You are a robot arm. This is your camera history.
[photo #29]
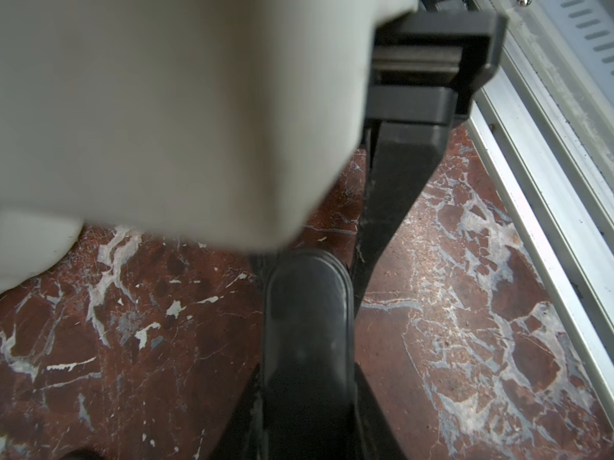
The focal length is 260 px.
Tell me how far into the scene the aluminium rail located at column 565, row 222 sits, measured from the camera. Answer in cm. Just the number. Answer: 15.6
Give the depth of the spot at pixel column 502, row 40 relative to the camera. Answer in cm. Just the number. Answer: 6.9
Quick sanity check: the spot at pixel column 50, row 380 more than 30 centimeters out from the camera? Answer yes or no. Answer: No
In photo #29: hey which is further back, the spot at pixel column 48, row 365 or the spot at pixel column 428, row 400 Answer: spot at pixel column 48, row 365
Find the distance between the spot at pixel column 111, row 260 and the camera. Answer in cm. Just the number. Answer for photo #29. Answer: 18.0
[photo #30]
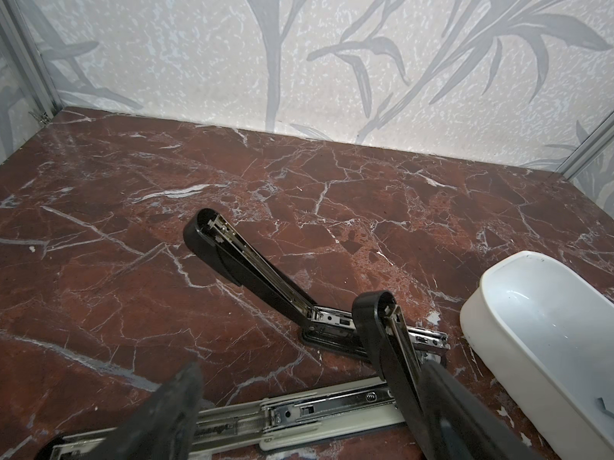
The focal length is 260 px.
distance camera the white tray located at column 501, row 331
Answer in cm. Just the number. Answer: 25.2
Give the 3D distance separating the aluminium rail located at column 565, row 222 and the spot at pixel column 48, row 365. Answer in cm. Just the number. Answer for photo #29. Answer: 33.1
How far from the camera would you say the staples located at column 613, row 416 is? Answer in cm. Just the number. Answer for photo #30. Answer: 27.4
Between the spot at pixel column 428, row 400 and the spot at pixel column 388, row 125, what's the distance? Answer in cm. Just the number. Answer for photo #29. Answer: 13.7
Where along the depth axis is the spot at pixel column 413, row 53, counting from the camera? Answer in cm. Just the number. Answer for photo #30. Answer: 48.5
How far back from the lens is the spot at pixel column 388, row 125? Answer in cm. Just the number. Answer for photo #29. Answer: 7.4
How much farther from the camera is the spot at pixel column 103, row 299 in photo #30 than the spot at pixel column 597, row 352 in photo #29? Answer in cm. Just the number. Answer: 12.0
